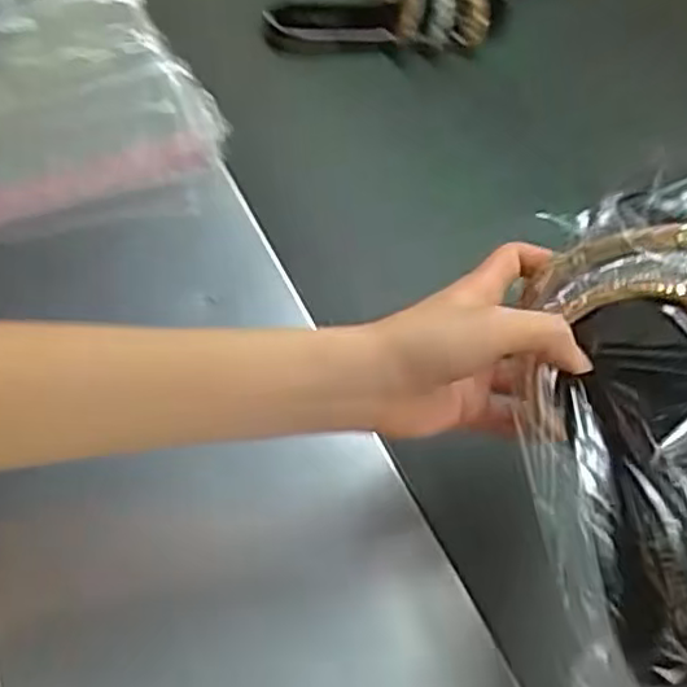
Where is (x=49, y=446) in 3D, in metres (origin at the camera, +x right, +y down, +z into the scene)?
(-0.132, 0.046, 0.351)

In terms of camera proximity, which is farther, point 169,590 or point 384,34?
point 384,34

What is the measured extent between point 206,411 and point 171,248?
230 millimetres

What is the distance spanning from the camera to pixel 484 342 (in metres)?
0.361

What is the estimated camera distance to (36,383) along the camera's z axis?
0.338m

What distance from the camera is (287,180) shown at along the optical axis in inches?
32.88

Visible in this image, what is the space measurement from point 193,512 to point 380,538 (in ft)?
0.396

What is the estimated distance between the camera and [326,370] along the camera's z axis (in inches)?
14.13

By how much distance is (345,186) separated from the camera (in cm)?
82.8

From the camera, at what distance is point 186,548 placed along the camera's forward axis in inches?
20.60

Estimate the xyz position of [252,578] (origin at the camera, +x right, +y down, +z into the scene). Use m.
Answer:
(-0.060, 0.152, 0.528)

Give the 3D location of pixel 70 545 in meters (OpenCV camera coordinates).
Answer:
(-0.176, 0.130, 0.512)

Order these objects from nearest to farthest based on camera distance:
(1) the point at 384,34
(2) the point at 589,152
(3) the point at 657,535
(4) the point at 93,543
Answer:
1. (3) the point at 657,535
2. (4) the point at 93,543
3. (1) the point at 384,34
4. (2) the point at 589,152

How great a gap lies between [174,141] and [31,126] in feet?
0.371

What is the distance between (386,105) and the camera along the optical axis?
2.563 feet

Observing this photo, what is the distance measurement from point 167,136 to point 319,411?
1.037 feet

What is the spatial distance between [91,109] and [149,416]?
34.2 cm

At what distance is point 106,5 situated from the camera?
0.722 metres

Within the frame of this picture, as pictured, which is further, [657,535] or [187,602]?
[187,602]

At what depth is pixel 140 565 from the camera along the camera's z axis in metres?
0.520

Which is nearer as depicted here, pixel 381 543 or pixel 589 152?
pixel 381 543

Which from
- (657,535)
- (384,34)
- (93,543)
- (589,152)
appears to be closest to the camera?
(657,535)

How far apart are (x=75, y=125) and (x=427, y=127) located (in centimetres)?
35.6
